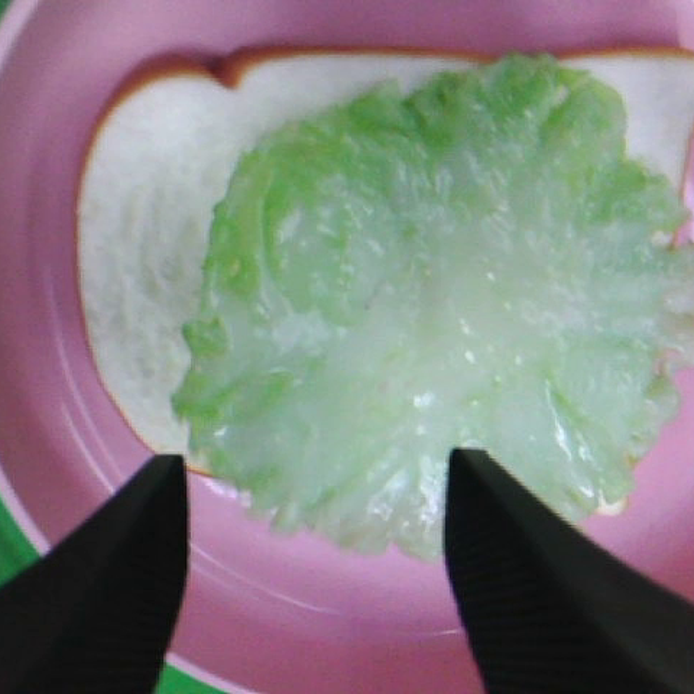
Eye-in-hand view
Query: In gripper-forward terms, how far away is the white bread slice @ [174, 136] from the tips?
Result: 4.5cm
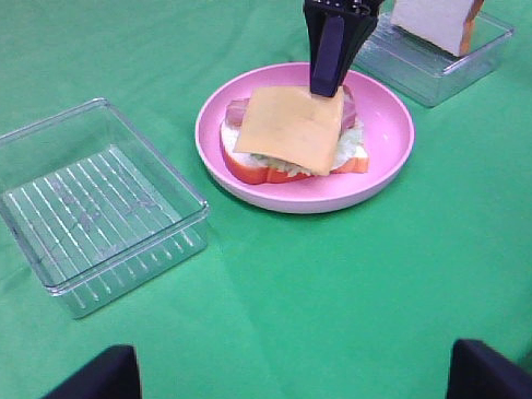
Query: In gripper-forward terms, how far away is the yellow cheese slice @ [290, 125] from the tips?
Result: 39.5cm
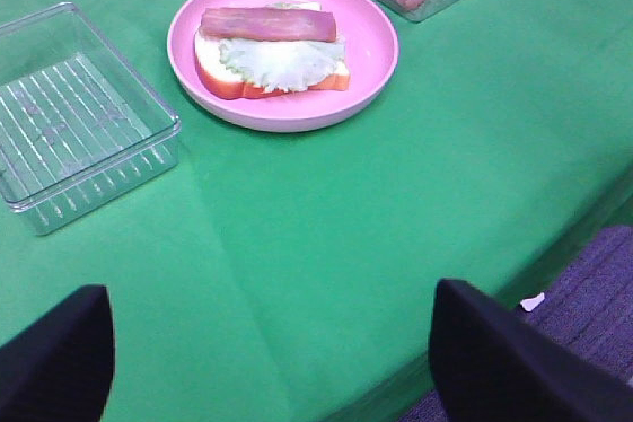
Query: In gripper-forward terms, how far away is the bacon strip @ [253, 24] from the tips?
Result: 43.7cm
